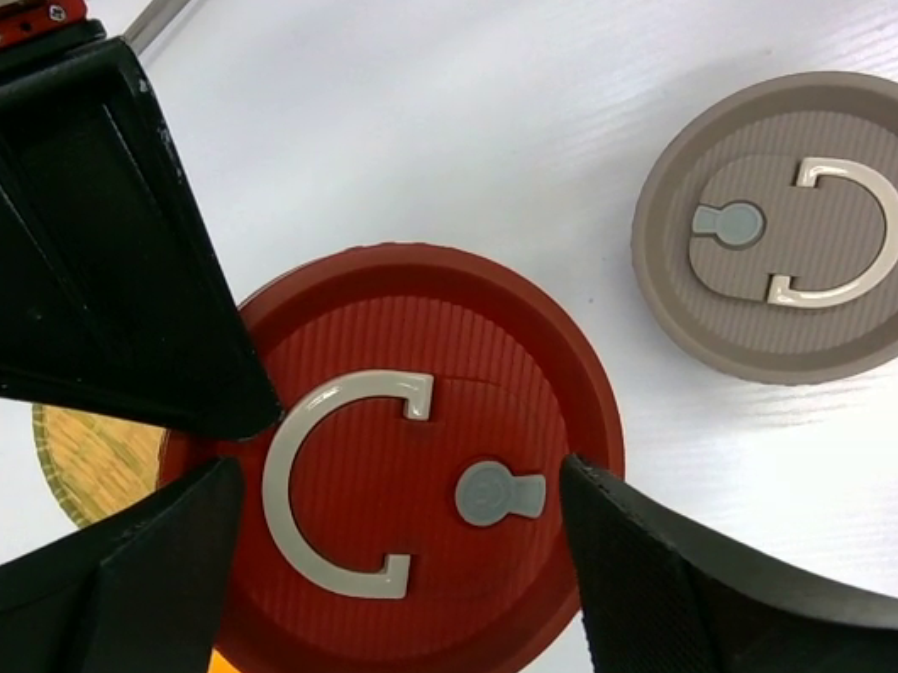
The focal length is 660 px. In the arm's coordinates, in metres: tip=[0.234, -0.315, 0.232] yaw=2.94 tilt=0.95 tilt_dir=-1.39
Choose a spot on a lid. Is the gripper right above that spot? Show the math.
Lid: at (404, 577)
Where the gripper would land: (422, 465)
Error right in the picture: about -0.004 m
Error up in the picture: about -0.027 m
Picture right, in the arm's axes = (cos(yaw), sin(yaw)) = (cos(2.94), sin(2.94)) = (-0.980, 0.200)
Picture up, in the arm's axes = (-sin(yaw), cos(yaw)) = (-0.200, -0.980)
Move = error right * picture right + error up * picture up = -0.004 * (-0.980, 0.200) + (-0.027) * (-0.200, -0.980) = (0.009, 0.026) m
Target = tip + move = (0.234, -0.315) + (0.009, 0.026) = (0.243, -0.289) m
Distance to move = sqrt(0.009^2 + 0.026^2) = 0.028 m
Lined up (within 0.02 m)? 0.028 >= 0.02, so no
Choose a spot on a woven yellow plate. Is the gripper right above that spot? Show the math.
Woven yellow plate: at (99, 461)
Where the gripper would land: (422, 465)
Error right in the picture: about -0.339 m
Error up in the picture: about -0.039 m
Picture right, in the arm's axes = (cos(yaw), sin(yaw)) = (cos(2.94), sin(2.94)) = (-0.980, 0.200)
Picture up, in the arm's axes = (-sin(yaw), cos(yaw)) = (-0.200, -0.980)
Move = error right * picture right + error up * picture up = -0.339 * (-0.980, 0.200) + (-0.039) * (-0.200, -0.980) = (0.340, -0.030) m
Target = tip + move = (0.234, -0.315) + (0.340, -0.030) = (0.574, -0.345) m
Distance to move = sqrt(0.340^2 + (-0.030)^2) = 0.341 m
Lined up (within 0.02 m)? 0.341 >= 0.02, so no
